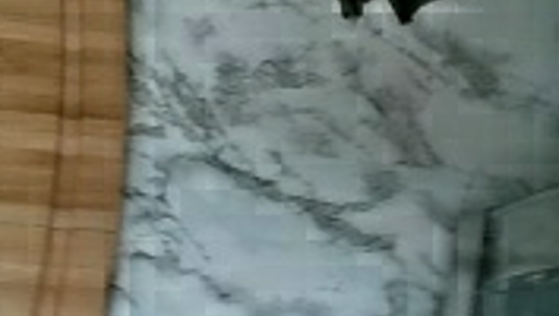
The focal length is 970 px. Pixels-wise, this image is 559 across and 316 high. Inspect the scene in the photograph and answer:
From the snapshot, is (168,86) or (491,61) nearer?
(168,86)

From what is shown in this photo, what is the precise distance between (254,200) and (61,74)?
93 millimetres

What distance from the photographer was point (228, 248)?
393mm

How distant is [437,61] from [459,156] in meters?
0.044

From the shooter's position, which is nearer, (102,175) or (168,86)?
(102,175)

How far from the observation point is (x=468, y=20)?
0.445m

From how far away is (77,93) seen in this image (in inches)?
14.85

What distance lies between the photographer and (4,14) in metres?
0.378

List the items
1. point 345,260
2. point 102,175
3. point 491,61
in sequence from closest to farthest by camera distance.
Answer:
point 102,175
point 345,260
point 491,61

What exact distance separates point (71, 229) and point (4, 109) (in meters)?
0.053

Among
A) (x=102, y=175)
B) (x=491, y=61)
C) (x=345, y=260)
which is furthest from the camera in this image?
(x=491, y=61)

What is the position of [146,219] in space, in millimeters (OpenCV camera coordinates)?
(-53, 25, 388)

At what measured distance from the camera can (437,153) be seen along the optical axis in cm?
42.5

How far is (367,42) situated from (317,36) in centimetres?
2.3

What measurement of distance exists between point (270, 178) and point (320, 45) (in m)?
0.065

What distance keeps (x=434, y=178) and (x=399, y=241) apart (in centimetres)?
3.2

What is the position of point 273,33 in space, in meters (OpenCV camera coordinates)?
(-0.003, -0.054, 0.422)

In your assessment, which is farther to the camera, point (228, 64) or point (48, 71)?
point (228, 64)

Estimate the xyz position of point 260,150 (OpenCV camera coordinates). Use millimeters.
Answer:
(-8, -3, 407)

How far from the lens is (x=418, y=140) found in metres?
0.425

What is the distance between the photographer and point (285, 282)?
1.296 ft

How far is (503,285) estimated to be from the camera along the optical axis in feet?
1.137

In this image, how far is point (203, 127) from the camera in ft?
1.324
